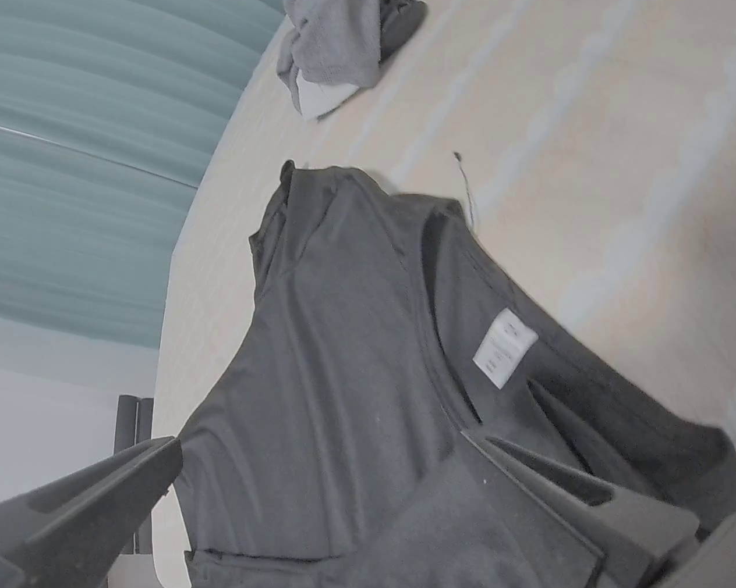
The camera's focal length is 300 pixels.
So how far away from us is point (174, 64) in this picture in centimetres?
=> It's 98.1 centimeters away.
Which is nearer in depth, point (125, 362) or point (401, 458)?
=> It's point (401, 458).
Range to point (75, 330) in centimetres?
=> 175.0 centimeters from the camera.
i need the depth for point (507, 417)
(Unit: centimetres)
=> It's about 12.8 centimeters away.
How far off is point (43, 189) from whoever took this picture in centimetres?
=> Roughly 101.7 centimeters.
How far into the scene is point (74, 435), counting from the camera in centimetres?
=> 145.1 centimeters from the camera.
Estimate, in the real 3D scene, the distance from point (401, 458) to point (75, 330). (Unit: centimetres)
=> They're about 287.4 centimeters apart.
